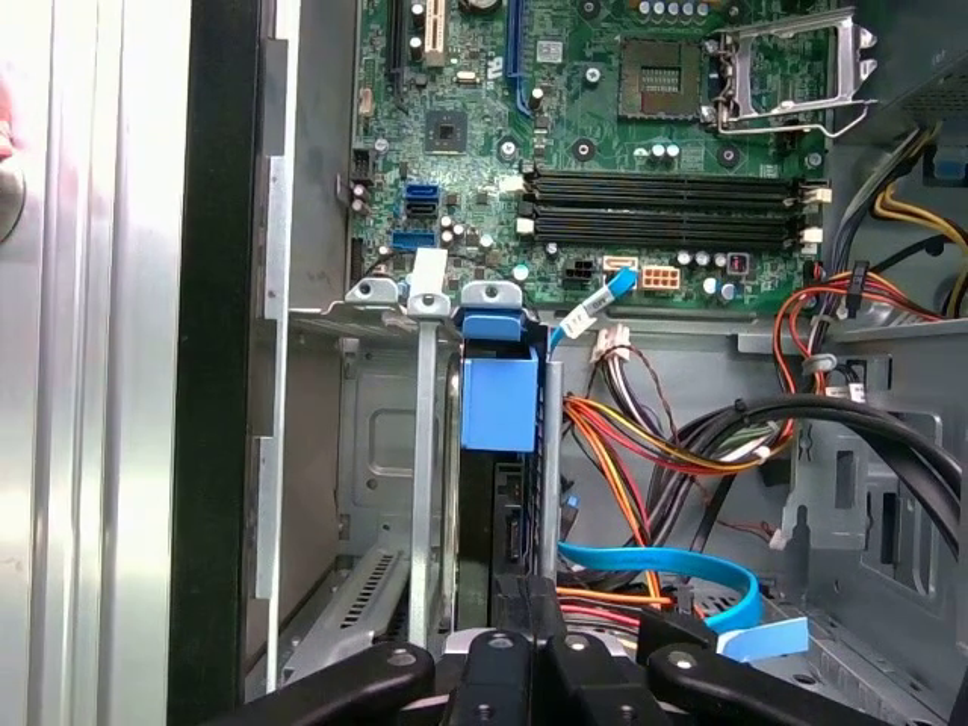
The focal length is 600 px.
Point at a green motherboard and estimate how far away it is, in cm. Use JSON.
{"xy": [525, 174], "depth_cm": 29.5}
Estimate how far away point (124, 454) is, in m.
0.33
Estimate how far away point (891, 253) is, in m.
0.32
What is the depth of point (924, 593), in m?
0.23
